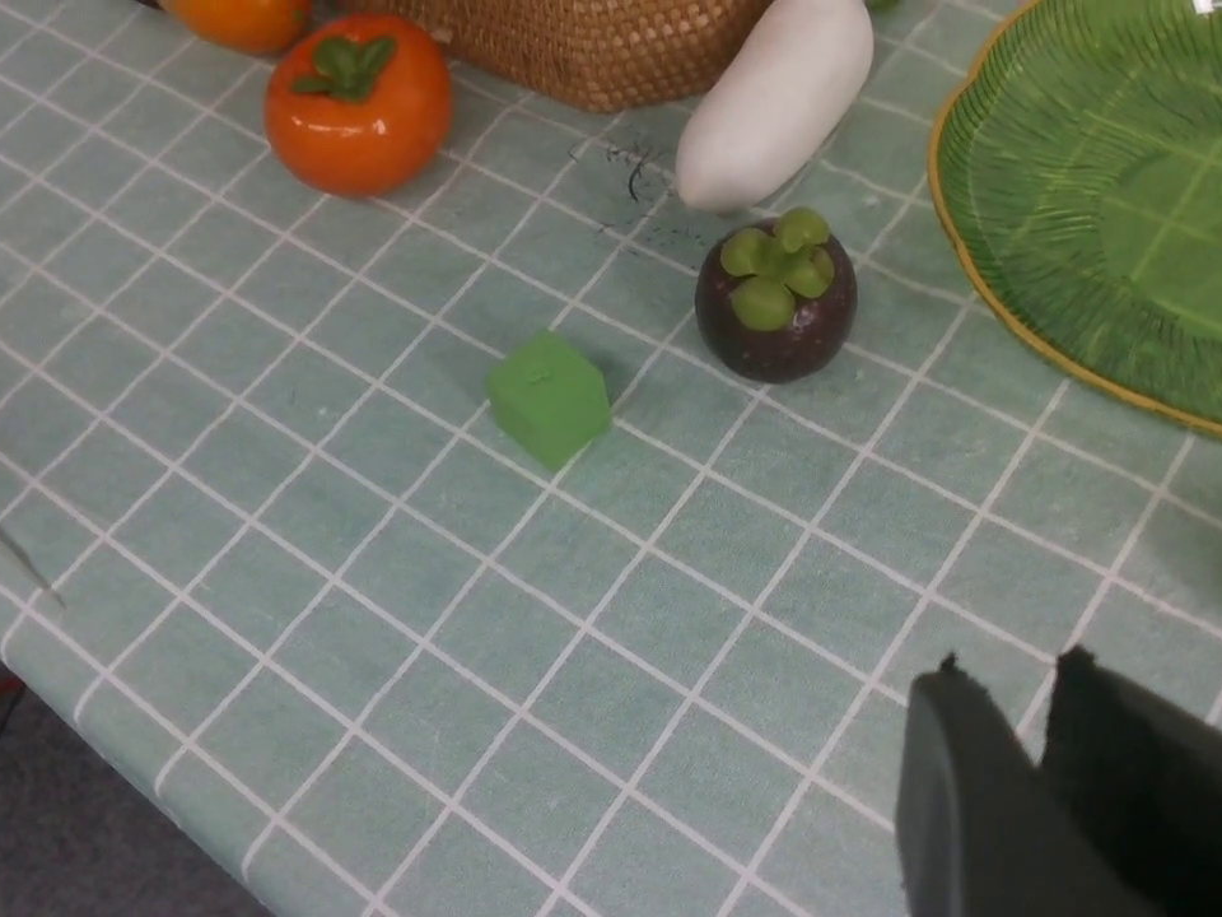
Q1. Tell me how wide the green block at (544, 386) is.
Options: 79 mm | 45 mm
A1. 45 mm

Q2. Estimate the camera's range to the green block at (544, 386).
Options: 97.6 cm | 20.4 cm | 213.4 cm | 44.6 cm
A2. 44.6 cm

